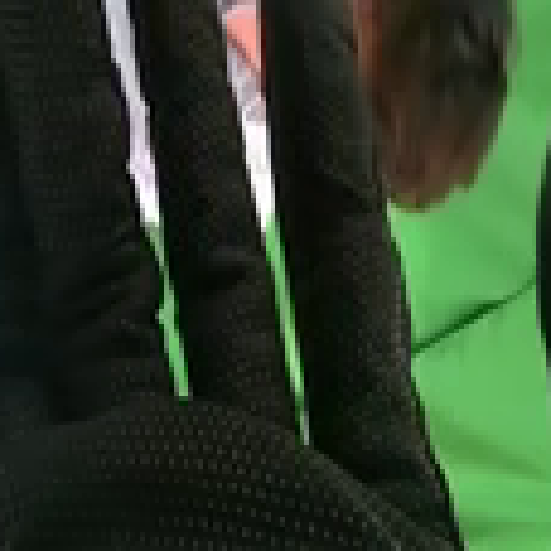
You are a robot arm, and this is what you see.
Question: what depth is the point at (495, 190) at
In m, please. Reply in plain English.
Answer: 1.68 m from the camera.

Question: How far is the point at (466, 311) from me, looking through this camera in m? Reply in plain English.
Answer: Close to 1.75 m.

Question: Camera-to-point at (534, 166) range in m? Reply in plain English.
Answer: Close to 1.68 m.

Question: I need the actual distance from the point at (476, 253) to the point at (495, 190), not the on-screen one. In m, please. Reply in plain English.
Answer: ~0.12 m

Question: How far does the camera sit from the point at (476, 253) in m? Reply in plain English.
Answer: Looks like 1.71 m.

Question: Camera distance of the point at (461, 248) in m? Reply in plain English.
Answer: It's 1.71 m away.

